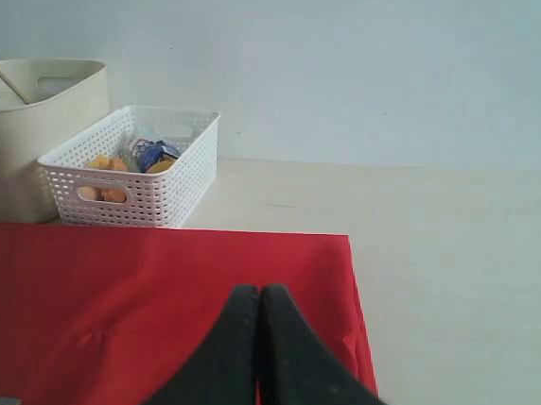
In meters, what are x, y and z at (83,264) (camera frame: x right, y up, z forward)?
(-0.182, -0.061, 0.452)

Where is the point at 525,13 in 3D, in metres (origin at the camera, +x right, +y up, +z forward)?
(0.298, 0.221, 0.553)

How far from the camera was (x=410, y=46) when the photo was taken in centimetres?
59.0

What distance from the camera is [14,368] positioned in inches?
13.66

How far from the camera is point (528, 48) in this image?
573 mm

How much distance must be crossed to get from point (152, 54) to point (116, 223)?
27.2 centimetres

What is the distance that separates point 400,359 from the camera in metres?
0.373

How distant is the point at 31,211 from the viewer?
526 millimetres

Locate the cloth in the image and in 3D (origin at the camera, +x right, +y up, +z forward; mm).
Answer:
[97, 294], at (-155, -82, 417)

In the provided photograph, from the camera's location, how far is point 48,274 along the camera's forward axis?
0.440m

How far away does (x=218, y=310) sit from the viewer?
0.404 meters

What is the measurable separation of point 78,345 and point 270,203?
0.290 metres

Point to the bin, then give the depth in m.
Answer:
[31, 123], 0.481 m

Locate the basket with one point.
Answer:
[135,169]

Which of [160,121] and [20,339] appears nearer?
[20,339]

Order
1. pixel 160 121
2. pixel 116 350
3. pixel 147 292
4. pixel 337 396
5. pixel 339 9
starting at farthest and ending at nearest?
1. pixel 160 121
2. pixel 339 9
3. pixel 147 292
4. pixel 116 350
5. pixel 337 396

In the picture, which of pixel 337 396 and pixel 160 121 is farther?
pixel 160 121

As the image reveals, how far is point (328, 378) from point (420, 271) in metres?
0.419

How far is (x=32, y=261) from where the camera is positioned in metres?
0.454

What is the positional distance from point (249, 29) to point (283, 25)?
0.149 ft
